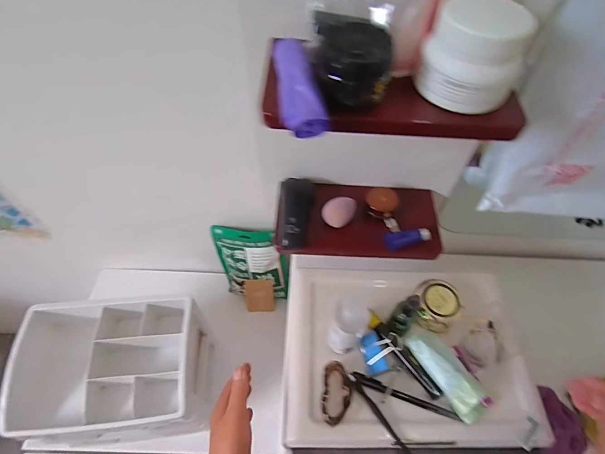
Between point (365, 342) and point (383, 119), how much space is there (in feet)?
0.923

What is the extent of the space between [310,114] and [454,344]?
1.197 ft

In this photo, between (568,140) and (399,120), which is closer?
(399,120)

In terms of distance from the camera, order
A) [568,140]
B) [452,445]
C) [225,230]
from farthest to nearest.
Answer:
1. [225,230]
2. [568,140]
3. [452,445]

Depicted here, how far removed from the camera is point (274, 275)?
805 mm

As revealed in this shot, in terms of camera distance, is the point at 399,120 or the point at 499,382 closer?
the point at 399,120

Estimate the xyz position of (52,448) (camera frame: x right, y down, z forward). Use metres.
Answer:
(-0.482, 0.430, 0.703)

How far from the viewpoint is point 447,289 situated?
1.562 ft

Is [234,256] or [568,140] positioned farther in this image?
[234,256]

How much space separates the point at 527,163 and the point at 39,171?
0.877 metres

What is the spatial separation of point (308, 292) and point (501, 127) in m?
0.321

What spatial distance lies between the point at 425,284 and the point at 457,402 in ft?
0.518

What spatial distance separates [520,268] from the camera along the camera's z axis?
79.3cm

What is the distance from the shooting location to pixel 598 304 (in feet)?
2.273

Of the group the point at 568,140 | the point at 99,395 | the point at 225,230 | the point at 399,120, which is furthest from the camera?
the point at 225,230

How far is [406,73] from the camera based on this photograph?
35.1 centimetres

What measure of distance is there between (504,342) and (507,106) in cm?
31.3

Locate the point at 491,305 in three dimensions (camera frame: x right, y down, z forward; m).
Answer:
(0.271, 0.112, 0.477)

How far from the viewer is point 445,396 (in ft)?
1.367

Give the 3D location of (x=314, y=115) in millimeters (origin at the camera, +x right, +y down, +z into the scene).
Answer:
(11, -93, 289)

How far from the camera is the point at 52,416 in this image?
1.957 feet

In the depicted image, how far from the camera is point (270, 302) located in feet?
2.697

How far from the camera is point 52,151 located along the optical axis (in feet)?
2.304
